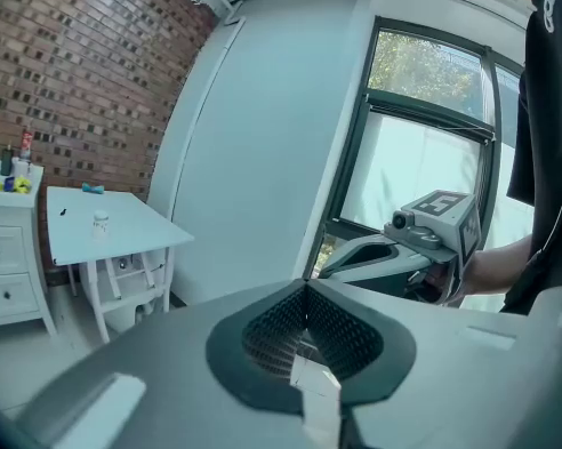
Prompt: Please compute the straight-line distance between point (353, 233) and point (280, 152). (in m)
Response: 0.590 meters

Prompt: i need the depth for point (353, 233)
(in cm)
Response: 90.5 centimeters

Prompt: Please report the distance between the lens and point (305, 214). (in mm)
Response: 793 millimeters

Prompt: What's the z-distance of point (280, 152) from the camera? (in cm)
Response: 81.4 centimeters

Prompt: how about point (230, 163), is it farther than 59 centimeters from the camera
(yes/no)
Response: yes

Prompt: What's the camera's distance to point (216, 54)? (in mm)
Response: 961 millimeters

